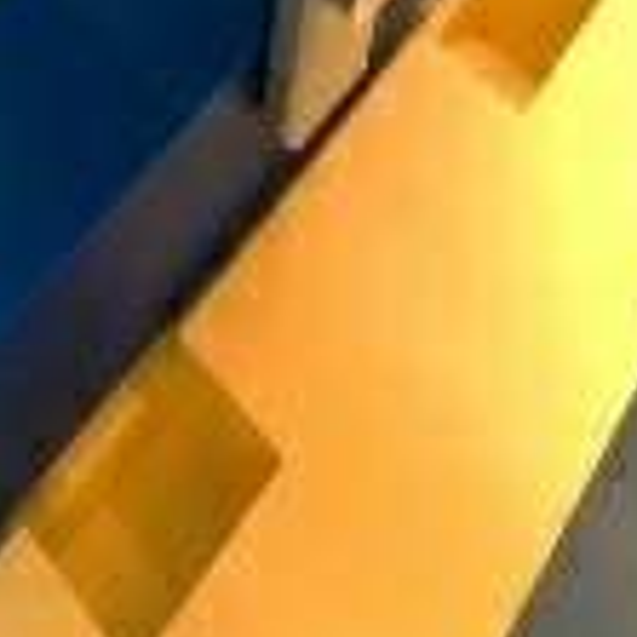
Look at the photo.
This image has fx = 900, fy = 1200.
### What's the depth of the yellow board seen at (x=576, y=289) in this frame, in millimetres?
161 millimetres

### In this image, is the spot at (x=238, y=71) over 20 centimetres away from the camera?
no

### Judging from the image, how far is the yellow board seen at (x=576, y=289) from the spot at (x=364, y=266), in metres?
0.036 metres

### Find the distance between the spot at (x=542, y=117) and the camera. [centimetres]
17.3 centimetres

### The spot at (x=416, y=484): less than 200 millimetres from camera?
yes

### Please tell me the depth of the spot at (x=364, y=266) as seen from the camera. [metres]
0.155 metres

